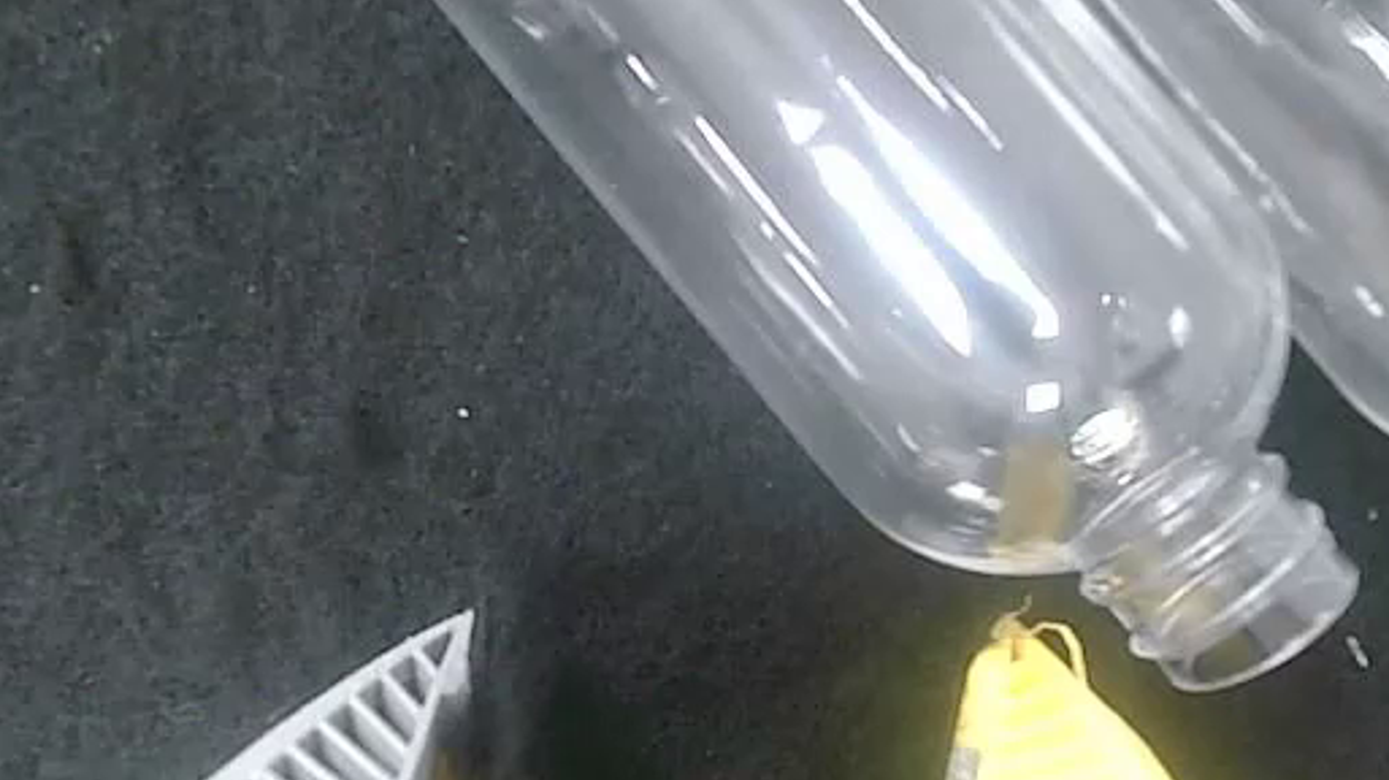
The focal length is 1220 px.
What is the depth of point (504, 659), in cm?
13.6
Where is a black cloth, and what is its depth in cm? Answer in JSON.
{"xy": [217, 353], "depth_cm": 14.2}
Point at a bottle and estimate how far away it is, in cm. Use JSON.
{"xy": [981, 269], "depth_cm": 11.5}
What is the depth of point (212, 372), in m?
0.14
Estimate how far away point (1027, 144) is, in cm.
11.6
